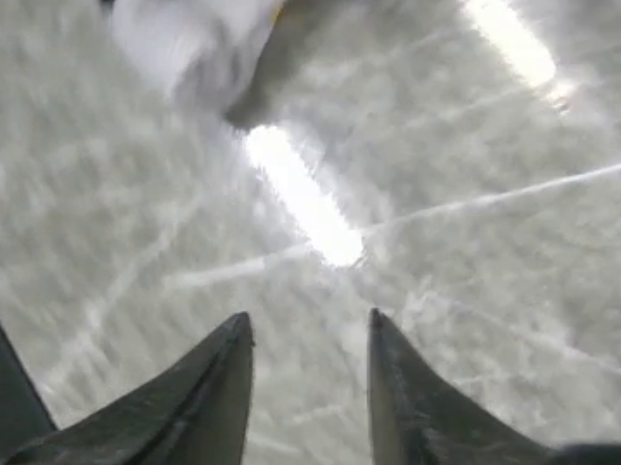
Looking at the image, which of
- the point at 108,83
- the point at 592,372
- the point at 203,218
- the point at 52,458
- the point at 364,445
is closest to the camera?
the point at 52,458

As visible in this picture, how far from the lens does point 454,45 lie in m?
0.295

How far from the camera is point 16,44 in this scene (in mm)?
387

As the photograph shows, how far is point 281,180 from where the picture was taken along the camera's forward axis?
324 millimetres

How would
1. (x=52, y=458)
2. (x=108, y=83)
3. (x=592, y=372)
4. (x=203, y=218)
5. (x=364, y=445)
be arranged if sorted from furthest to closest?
(x=108, y=83), (x=203, y=218), (x=364, y=445), (x=592, y=372), (x=52, y=458)

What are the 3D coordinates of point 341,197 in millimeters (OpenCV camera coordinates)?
(14, -16, 312)

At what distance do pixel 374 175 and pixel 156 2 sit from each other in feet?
0.415

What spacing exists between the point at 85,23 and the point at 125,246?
0.122 meters

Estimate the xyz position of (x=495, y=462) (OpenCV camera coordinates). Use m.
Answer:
(0.020, 0.025, 0.071)

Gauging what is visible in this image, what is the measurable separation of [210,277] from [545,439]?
0.563 ft

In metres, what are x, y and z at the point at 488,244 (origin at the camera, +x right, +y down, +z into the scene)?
(0.076, 0.005, 0.287)

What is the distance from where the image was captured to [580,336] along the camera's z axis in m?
0.273

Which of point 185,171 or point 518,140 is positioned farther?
point 185,171

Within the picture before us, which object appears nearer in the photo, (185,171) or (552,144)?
(552,144)

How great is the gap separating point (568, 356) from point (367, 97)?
0.142m

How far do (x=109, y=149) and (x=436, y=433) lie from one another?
31.1 cm

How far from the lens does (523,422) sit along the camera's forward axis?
0.280m

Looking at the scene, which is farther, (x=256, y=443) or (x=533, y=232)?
(x=256, y=443)

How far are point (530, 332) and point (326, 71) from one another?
0.148 meters

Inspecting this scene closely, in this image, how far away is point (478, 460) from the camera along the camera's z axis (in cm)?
7.2

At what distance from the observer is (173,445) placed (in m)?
0.086

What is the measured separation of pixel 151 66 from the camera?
311mm

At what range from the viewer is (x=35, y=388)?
377mm
